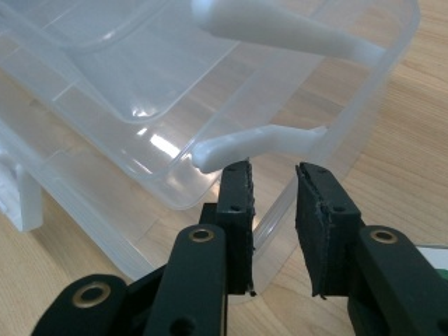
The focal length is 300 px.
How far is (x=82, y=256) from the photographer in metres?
0.227

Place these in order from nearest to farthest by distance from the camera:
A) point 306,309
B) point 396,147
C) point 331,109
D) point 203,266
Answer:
point 203,266, point 306,309, point 396,147, point 331,109

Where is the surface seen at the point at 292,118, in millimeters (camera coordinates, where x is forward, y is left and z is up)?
(254, -58, 42)

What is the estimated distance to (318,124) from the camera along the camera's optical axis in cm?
24.6

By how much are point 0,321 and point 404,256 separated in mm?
257

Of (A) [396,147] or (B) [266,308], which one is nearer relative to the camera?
(B) [266,308]

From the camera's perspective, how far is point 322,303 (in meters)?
0.175

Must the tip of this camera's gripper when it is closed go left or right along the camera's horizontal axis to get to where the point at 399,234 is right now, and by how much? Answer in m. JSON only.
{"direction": "right", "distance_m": 0.025}

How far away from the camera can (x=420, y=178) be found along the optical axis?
0.199 m

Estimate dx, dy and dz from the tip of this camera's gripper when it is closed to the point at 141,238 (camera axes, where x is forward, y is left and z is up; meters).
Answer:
(0.118, 0.078, -0.044)

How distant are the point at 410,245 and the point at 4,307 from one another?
25.9cm

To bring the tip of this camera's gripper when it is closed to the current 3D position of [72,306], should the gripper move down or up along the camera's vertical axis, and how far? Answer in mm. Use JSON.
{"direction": "down", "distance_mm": 16}

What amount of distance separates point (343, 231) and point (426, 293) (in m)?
0.024

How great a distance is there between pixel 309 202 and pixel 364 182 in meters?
0.140

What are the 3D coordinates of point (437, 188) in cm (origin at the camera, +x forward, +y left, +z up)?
(19.3, -14.4, -1.4)

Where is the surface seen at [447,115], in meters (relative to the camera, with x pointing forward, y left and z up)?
(0.219, -0.171, 0.040)

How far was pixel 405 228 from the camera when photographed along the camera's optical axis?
18.5cm

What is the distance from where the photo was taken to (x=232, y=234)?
0.259 ft

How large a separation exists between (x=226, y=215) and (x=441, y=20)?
0.319 m

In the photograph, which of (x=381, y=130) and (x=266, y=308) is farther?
(x=381, y=130)

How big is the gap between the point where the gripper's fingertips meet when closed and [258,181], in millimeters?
116

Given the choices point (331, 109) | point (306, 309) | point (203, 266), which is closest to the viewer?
point (203, 266)

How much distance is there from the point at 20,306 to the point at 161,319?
22.3 centimetres

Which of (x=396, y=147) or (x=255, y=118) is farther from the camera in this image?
(x=255, y=118)

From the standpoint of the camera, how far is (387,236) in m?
0.070

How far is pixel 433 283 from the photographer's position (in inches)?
2.11

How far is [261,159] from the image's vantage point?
0.237 meters
